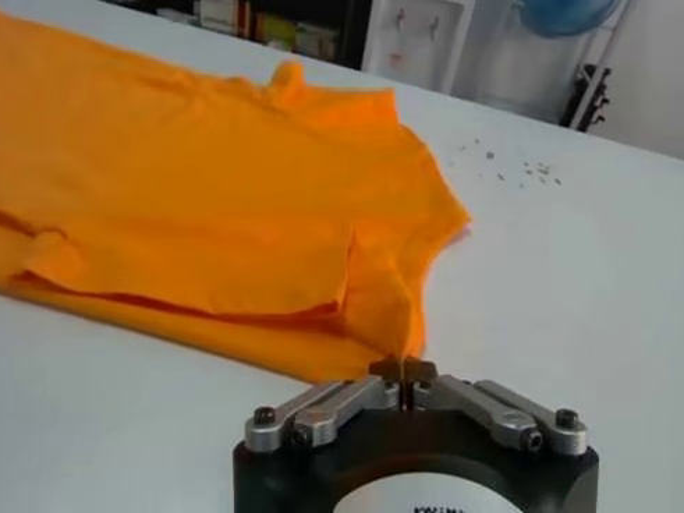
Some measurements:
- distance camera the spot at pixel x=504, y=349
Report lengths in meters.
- 0.250 meters
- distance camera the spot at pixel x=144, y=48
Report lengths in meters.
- 0.518 meters
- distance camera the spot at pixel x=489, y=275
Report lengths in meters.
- 0.300 meters
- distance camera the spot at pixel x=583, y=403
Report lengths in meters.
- 0.227 meters
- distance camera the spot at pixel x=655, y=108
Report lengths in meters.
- 1.664 meters
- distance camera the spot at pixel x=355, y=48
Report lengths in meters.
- 1.574 meters
